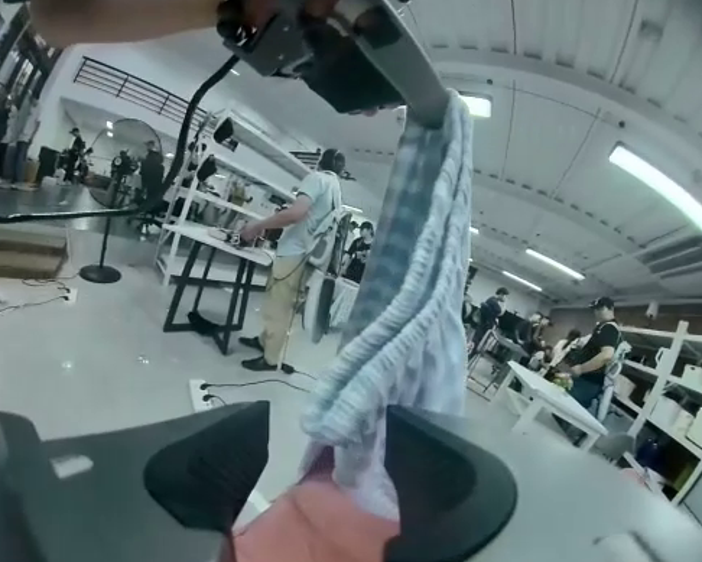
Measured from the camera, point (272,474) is 72.0 cm away.
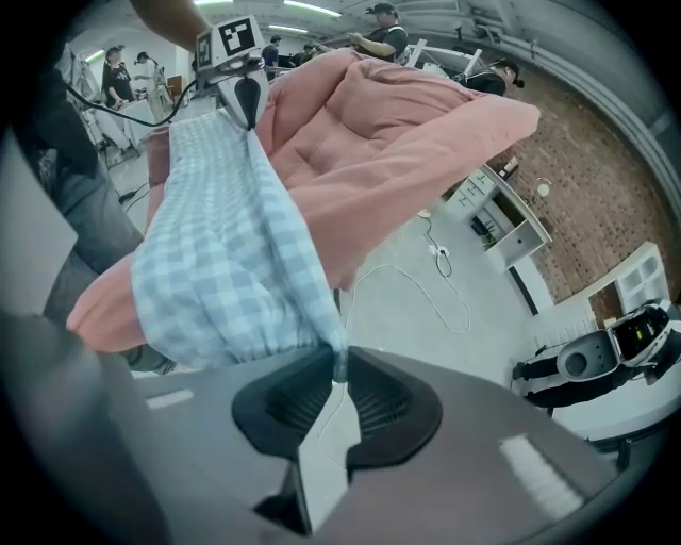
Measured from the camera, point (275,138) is 39.5 cm away.
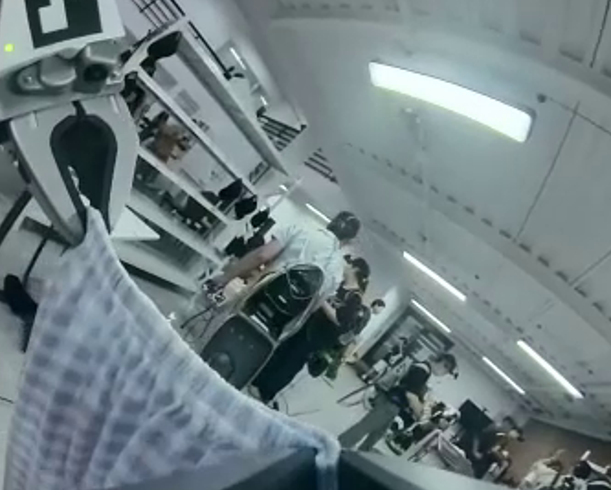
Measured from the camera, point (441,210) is 305.9 cm away.
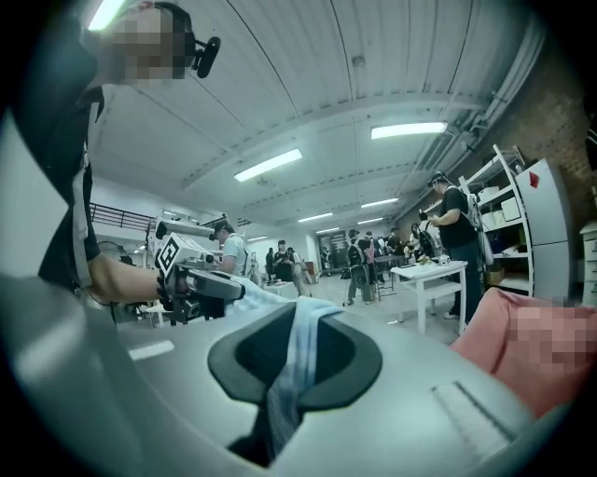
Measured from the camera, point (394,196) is 422.3 cm away.
